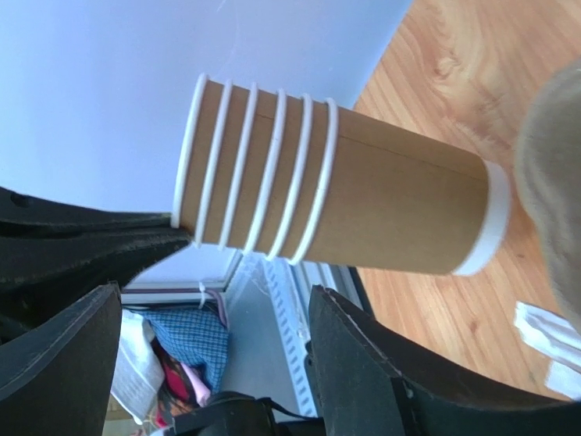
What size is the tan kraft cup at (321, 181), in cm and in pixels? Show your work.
Actual span ≈ 15.7 cm
Edges: (181, 156), (509, 216)
Apparent span = √((509 − 181)² + (216 − 156)²) = 333 px
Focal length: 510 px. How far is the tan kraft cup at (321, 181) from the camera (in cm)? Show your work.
Distance = focal length × actual span ÷ apparent span = 510 × 15.7 ÷ 333 = 24.0 cm
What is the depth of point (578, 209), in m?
0.18
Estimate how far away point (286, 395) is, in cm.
55.7
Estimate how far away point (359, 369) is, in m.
0.09
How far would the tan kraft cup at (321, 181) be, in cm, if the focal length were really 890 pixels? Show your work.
Distance = focal length × actual span ÷ apparent span = 890 × 15.7 ÷ 333 = 42.0 cm
